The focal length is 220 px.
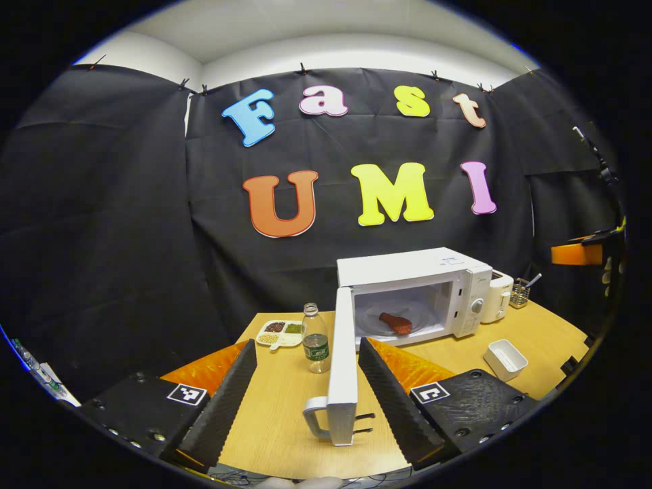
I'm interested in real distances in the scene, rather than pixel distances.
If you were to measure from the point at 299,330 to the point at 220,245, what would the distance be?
49.3 centimetres

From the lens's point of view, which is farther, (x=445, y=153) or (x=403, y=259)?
(x=445, y=153)

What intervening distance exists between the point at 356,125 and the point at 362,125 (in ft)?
0.08

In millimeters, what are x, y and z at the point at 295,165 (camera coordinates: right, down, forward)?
(-123, -373, 838)

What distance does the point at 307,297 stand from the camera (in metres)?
0.86

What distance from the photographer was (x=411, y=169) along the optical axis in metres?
0.87

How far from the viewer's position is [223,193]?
0.80 meters

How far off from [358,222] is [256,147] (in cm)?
56.8

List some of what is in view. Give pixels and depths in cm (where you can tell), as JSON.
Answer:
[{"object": "plastic bottle", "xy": [316, 338], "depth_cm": 42.3}, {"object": "divided snack dish", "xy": [280, 333], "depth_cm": 61.3}, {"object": "white microwave", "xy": [416, 272], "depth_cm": 48.1}, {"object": "wooden table", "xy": [280, 421]}]

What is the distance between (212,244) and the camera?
80.9 centimetres

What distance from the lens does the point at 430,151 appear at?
2.817 feet

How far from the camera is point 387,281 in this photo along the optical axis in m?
0.45

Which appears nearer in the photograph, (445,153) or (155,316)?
(155,316)

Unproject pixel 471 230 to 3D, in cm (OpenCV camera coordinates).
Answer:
(70.1, -7.9, 87.1)

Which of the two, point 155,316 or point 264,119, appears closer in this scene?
point 155,316

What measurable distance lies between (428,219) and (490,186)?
17.32 inches

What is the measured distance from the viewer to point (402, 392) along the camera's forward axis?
0.07 meters

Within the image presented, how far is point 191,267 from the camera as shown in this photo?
2.407 ft
